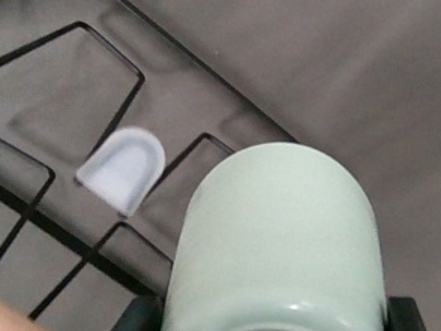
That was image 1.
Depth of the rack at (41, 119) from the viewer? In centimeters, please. 33.1
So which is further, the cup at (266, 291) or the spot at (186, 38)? spot at (186, 38)
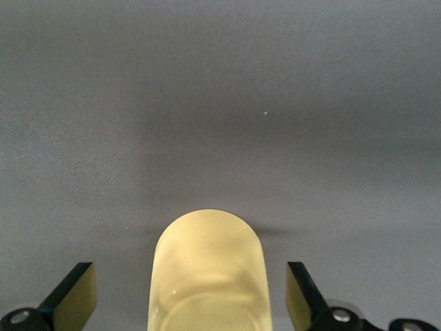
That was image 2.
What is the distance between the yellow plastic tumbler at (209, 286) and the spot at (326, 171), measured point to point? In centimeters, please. 12.3
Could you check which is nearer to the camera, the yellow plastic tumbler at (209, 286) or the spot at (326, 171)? yellow plastic tumbler at (209, 286)
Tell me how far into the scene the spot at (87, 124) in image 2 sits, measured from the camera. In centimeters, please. 21.1
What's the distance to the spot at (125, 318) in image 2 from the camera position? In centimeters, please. 22.7
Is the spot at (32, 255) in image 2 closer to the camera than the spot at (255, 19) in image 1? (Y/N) Y
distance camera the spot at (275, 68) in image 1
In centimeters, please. 31.7
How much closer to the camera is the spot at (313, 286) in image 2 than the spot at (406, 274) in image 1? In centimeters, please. 22.9
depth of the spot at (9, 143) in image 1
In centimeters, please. 33.6
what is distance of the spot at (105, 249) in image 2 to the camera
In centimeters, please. 22.1
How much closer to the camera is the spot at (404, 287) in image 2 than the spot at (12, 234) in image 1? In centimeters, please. 11.3
